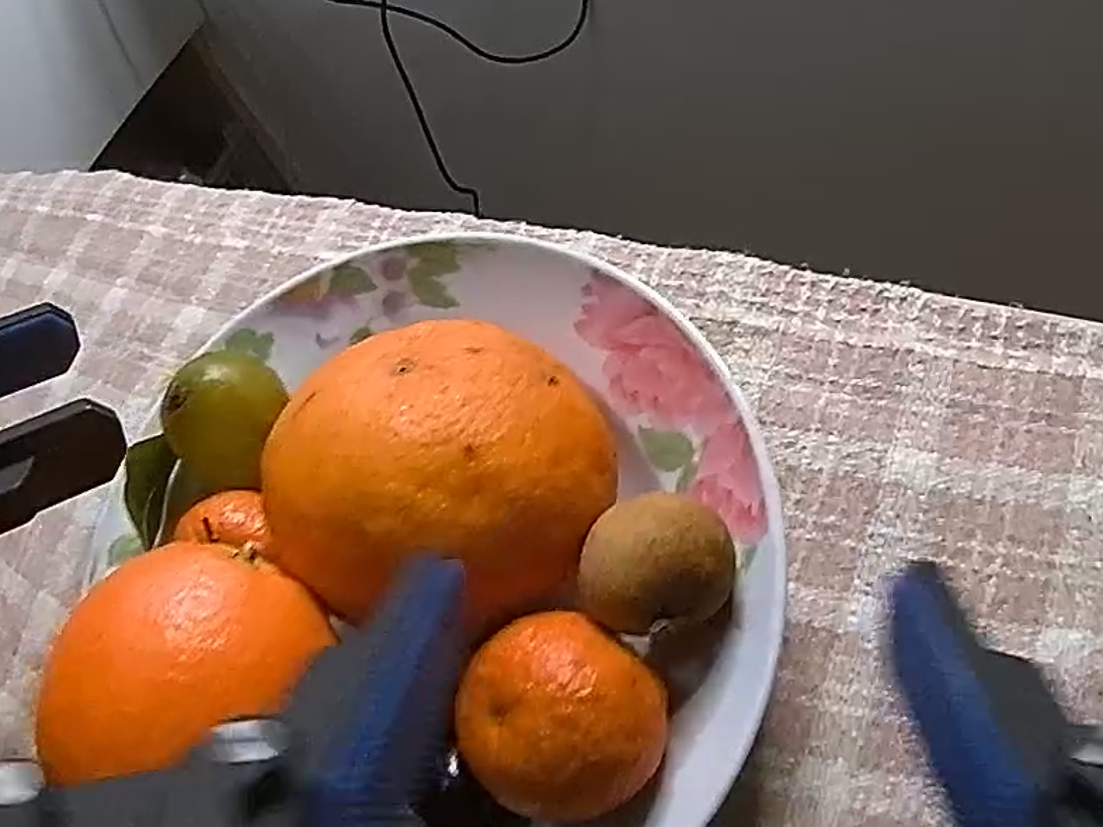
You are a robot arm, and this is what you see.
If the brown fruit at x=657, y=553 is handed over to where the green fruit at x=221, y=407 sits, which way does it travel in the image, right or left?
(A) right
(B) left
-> B
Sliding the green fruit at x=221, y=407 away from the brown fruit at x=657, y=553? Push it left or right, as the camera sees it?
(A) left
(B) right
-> A
